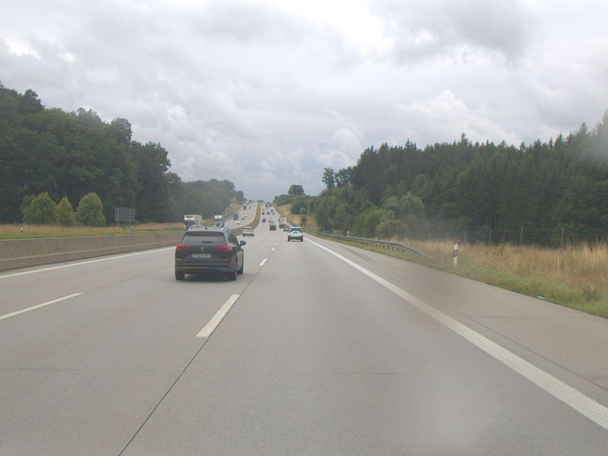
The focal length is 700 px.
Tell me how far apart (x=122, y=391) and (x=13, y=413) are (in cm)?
104

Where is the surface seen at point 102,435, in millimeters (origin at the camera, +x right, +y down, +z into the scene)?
(-1457, 1426, 5022)

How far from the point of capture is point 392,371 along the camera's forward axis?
24.7 feet

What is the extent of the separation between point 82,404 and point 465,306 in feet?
31.0

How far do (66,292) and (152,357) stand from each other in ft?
27.9

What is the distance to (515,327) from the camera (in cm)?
1096

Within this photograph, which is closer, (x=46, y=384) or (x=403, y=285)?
(x=46, y=384)

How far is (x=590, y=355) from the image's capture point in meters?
8.54

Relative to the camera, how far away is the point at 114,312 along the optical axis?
40.3 ft

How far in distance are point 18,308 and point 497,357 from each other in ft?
28.8

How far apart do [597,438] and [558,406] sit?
956 mm

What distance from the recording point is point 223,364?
7.80 metres

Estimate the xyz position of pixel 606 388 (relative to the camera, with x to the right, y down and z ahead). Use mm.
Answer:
(2952, 1495, 6811)

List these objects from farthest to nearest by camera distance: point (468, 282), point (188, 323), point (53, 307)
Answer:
point (468, 282) > point (53, 307) > point (188, 323)

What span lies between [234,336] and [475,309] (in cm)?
555

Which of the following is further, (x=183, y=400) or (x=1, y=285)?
(x=1, y=285)

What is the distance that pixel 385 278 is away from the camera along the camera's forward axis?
2110 cm

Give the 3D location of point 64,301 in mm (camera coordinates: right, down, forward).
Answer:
(-4828, 1412, 14020)

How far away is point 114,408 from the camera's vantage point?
19.2 feet

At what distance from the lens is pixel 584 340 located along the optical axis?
31.7 ft

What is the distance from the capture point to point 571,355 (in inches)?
340

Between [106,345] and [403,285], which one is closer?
[106,345]

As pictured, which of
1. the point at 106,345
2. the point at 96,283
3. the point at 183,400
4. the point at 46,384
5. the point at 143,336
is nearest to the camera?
the point at 183,400
